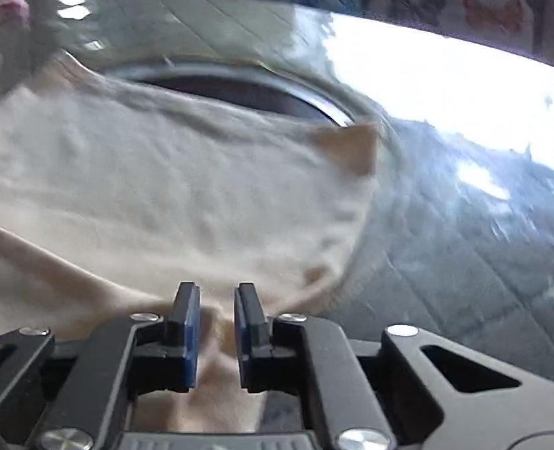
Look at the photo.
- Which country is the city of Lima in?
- Lima is in Peru.
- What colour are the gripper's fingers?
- Black
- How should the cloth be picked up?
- Pinch an edge and lift gently
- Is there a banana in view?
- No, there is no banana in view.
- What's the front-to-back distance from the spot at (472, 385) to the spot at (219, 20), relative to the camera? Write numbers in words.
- Eighteen inches
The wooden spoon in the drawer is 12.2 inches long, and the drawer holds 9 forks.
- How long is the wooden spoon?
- 12.2 inches
